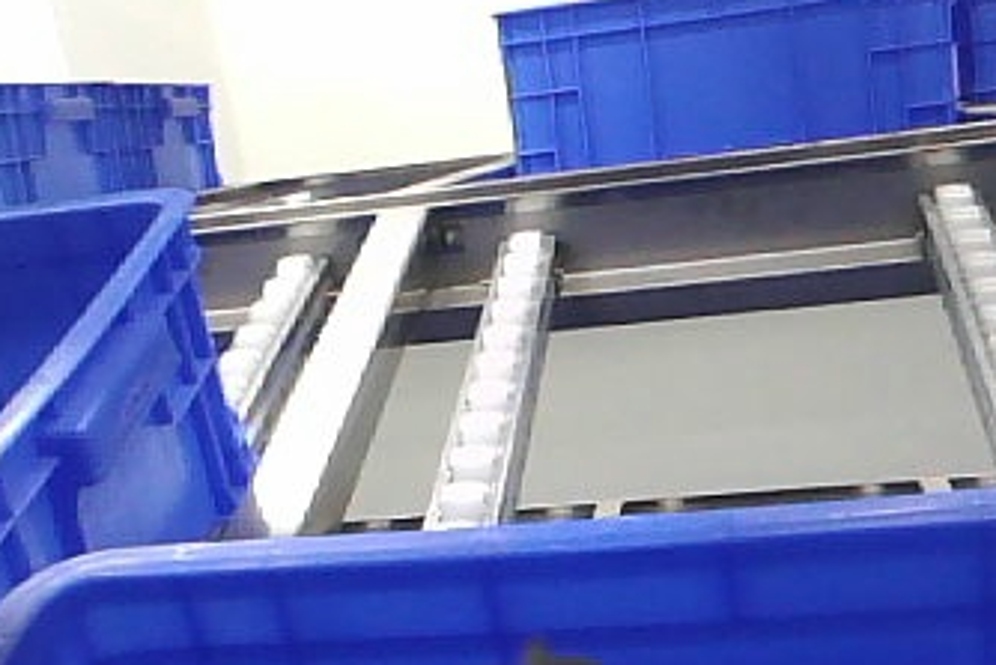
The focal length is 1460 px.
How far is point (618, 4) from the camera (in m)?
1.43
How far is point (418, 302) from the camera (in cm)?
105.4
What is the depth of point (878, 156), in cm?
105.7
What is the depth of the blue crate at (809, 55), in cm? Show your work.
Real span ≈ 42.4 cm
Edge pixels: (510, 95), (951, 36)
Span in the image = √((951 − 510)² + (95 − 36)²) = 445 px
Distance = focal length × real span / span in the image = 1460 × 42.4 / 445 = 139.1 cm
